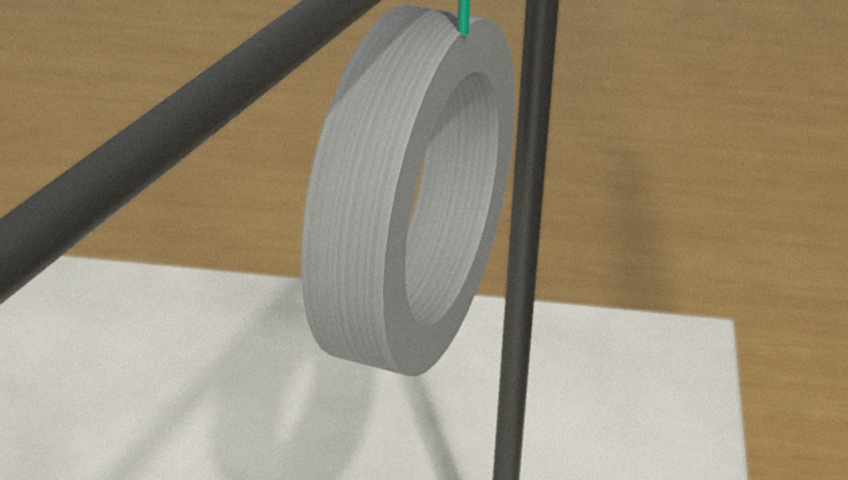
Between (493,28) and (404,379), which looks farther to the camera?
(404,379)

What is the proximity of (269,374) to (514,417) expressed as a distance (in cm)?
21.9

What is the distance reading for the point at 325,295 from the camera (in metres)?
0.40

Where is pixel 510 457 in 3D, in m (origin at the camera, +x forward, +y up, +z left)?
(0.558, -0.082, -0.033)

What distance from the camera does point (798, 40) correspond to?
334.3cm

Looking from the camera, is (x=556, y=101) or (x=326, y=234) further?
(x=556, y=101)

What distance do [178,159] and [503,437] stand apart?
12.24 inches

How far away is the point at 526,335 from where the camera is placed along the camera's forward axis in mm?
530

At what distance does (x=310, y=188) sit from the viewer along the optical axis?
39.0 centimetres

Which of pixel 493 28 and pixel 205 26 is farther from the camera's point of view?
pixel 205 26

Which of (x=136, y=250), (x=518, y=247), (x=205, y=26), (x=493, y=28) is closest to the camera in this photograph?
(x=493, y=28)

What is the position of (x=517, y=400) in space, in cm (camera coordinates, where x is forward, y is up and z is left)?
(54.5, -5.9, -3.4)

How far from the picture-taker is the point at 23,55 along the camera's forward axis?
10.307 ft

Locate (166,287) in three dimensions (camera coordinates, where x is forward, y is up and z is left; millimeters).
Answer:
(803, -26, 140)

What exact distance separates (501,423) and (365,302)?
6.70 inches

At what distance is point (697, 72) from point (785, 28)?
35.7 centimetres

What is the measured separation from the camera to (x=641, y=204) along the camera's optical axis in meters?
2.67

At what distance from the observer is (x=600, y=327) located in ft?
2.57

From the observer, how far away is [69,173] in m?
0.24

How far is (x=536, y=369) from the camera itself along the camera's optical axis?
74.8 cm

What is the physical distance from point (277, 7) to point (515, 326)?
2966 millimetres

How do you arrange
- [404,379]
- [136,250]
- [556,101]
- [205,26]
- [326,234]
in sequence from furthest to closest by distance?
[205,26] > [556,101] > [136,250] > [404,379] > [326,234]

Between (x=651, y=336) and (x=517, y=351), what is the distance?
0.848ft
